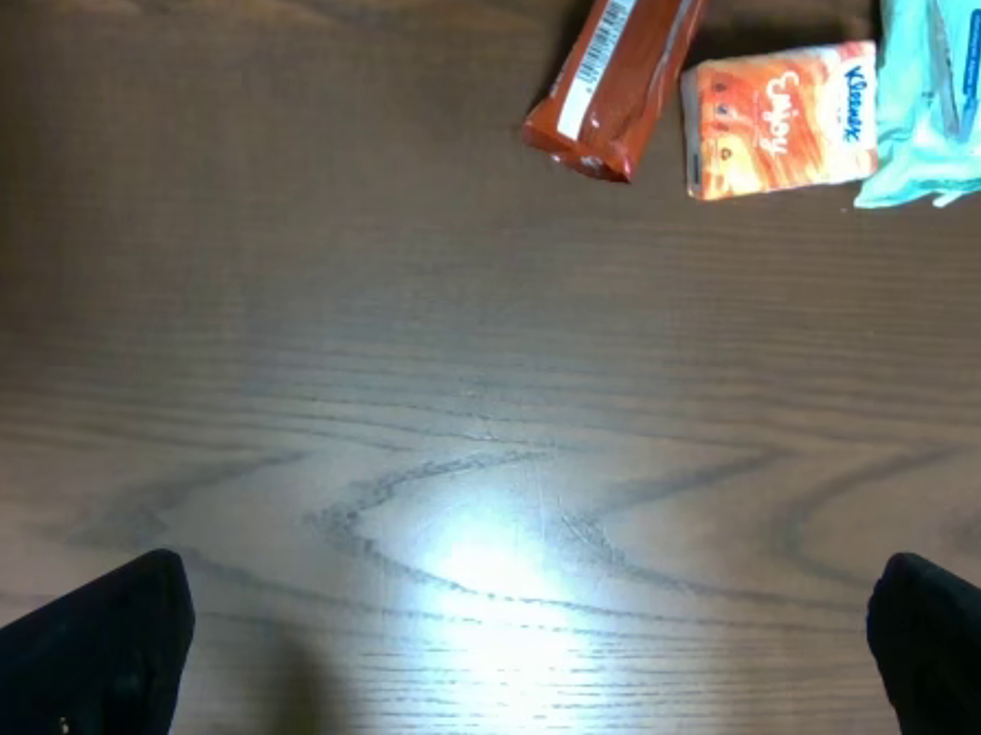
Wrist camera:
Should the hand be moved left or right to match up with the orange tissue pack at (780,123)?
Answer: Right, I think.
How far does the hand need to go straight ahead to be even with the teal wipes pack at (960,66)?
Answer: The teal wipes pack at (960,66): 8.7 in.
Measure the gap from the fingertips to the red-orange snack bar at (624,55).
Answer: I estimate 9.2 in.
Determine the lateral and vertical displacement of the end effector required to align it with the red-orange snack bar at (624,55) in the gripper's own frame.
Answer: It's 1.5 in to the right and 2.0 in up.
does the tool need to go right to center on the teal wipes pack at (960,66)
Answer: Yes
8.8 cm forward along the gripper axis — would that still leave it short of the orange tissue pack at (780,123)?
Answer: Yes
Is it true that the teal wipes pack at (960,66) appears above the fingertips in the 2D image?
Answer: Yes.
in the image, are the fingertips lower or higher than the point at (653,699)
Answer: In the image, the fingertips appear higher than the point at (653,699).
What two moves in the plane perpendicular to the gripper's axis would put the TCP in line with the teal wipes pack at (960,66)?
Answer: In the tool frame, pointing the fingers straight at the teal wipes pack at (960,66) calls for a shift of 6.6 in to the right and 1.9 in up.
